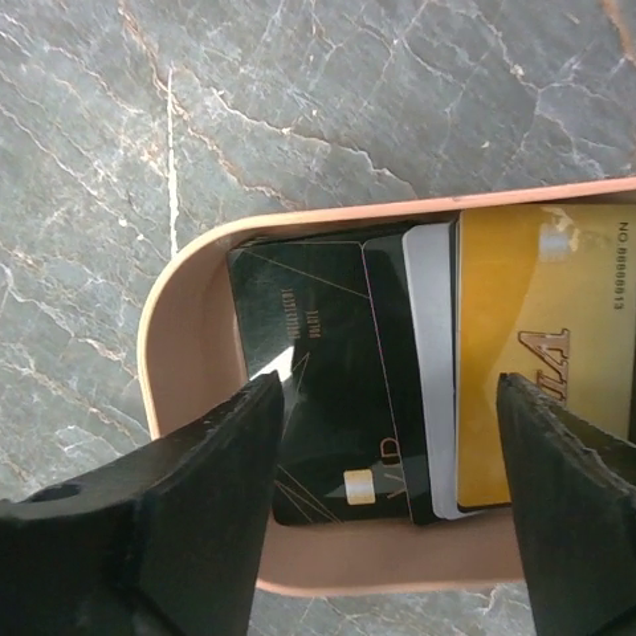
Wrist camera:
The gold credit card at pixel [547, 261] - right of the hand or not?
Options: Yes | No

Yes

Robot, how far forward along the gripper's pointing direction is the gold credit card at pixel [547, 261] from your fingertips? Roughly is fine.

1 inch

